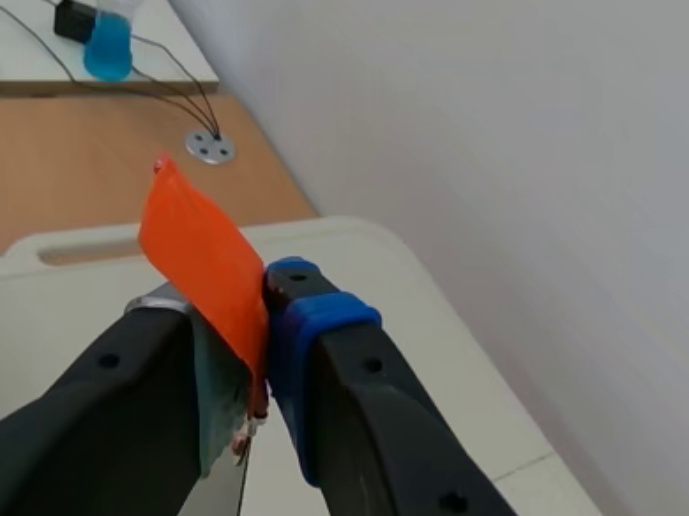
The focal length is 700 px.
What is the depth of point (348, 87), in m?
0.890
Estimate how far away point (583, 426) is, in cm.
69.1
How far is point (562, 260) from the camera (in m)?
0.678
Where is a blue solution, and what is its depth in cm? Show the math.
Position in the image: (108, 59)
Endpoints: (107, 13), (107, 80)
Size in the image = 80 - 13 = 67 px
Physical size ≈ 9.2 cm
Distance from the camera = focal length · physical size / size in the image = 700 · 9.2 / 67 = 96.1 cm
